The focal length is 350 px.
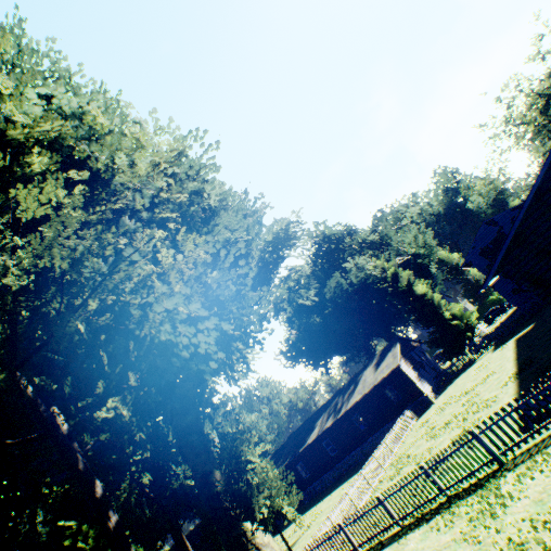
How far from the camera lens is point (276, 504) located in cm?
1975

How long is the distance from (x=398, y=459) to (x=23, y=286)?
86.1ft

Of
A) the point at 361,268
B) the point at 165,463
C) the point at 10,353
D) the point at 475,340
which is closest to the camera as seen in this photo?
the point at 10,353

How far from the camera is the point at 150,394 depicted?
1950 cm

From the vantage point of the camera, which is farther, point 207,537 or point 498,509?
point 207,537

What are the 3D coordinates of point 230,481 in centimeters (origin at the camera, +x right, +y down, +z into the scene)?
(-257, 1124, 2000)

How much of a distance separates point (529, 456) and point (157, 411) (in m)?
15.7

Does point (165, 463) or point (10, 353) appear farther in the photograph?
point (165, 463)

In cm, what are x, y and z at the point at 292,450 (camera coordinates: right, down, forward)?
(183, 2086, 4390)

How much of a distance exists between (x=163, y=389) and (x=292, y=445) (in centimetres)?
3149

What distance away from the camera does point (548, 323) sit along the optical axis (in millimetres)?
27235

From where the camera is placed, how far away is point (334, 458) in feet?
134

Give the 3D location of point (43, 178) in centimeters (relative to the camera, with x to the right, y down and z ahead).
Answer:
(-1133, -476, 1582)

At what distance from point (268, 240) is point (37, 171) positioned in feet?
105

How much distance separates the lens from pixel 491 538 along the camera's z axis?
10041 millimetres

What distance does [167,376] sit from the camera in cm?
1764

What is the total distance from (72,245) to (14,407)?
1756 cm

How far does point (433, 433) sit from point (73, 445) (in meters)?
22.8

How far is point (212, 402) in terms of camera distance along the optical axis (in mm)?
39074

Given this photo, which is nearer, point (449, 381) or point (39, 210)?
point (39, 210)

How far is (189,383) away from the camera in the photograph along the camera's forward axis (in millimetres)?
28191

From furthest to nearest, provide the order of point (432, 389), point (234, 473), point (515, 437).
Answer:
point (432, 389) → point (234, 473) → point (515, 437)

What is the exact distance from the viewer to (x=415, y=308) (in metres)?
45.3
